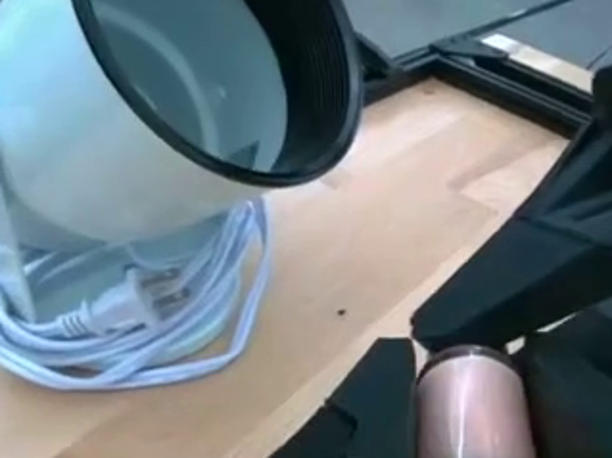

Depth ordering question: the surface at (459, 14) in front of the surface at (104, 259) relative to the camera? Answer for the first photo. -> No.
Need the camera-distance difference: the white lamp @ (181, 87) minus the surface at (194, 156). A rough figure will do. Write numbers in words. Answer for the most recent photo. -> One hundred one millimetres.
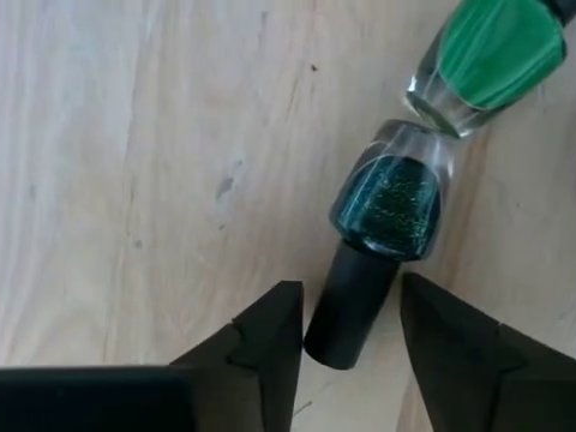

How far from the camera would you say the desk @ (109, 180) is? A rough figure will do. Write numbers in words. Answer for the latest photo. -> One hundred ten millimetres.
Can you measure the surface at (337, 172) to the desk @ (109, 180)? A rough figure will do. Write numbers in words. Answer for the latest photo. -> Sixty-two millimetres.
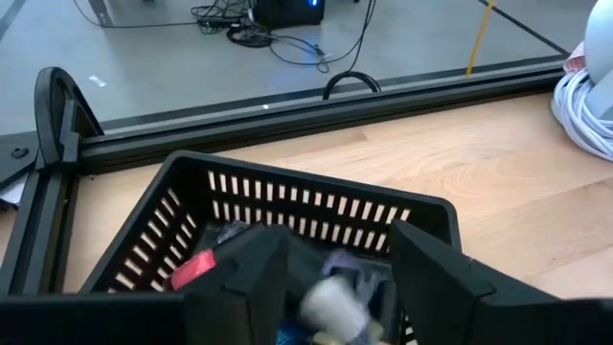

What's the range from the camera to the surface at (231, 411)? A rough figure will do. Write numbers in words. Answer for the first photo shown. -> Two hundred seventy-nine millimetres.
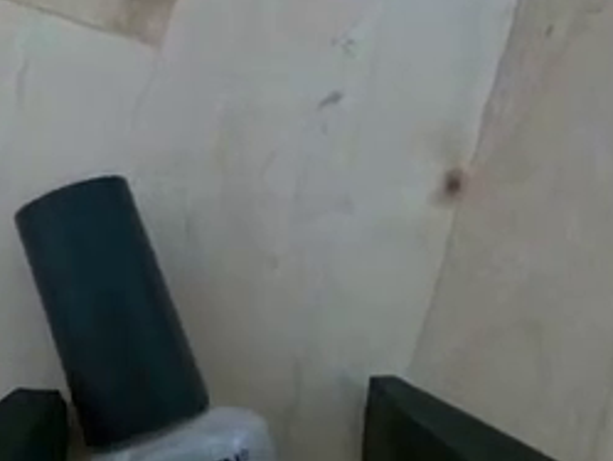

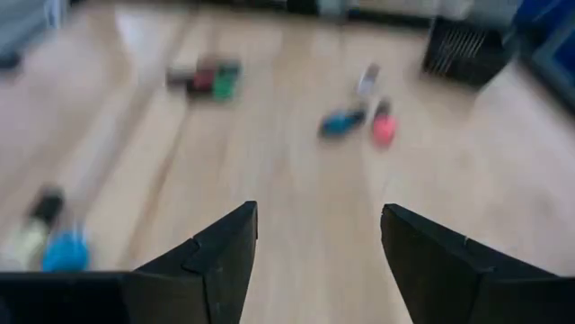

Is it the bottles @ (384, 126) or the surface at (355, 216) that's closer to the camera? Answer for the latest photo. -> The surface at (355, 216).
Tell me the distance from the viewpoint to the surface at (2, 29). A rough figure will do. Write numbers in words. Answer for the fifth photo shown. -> Three hundred seventy-nine millimetres.
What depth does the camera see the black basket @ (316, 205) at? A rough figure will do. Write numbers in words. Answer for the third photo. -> One hundred seventy-three millimetres.
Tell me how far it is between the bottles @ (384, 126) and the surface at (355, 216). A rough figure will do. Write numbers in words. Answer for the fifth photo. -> One hundred seventeen millimetres.
